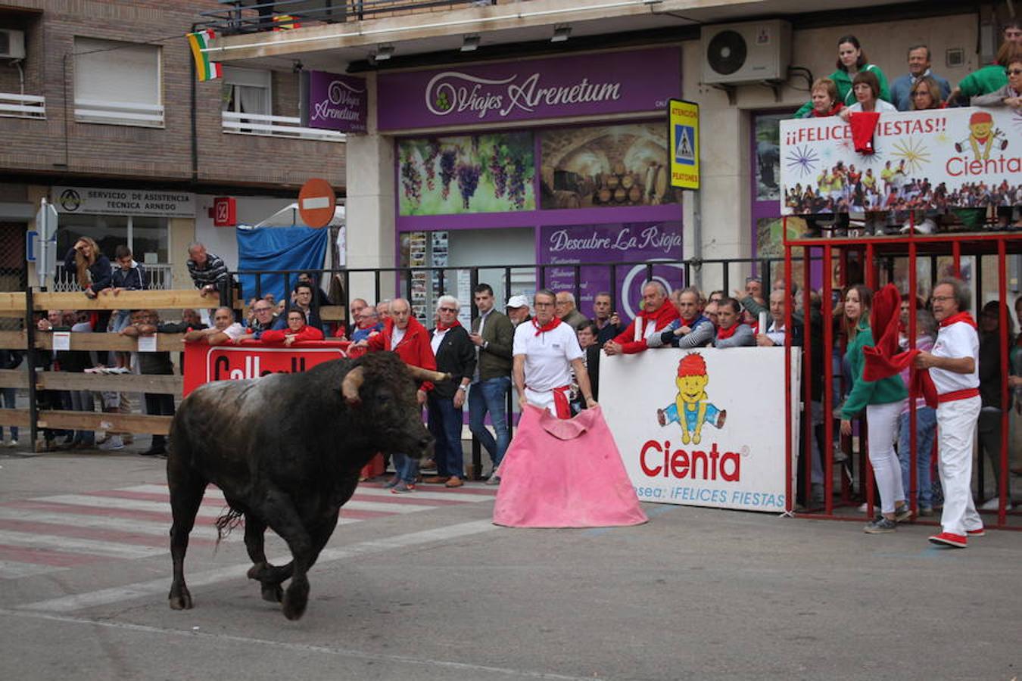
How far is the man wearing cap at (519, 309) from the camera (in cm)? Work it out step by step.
Edges: (516, 295), (516, 327)
Physical size ~ 32.6 cm
Size in the image = 327 - 295 = 32 px
Focal length ~ 1460 px
Distance from the camera = focal length * physical size / size in the image = 1460 * 32.6 / 32 = 1487.4 cm
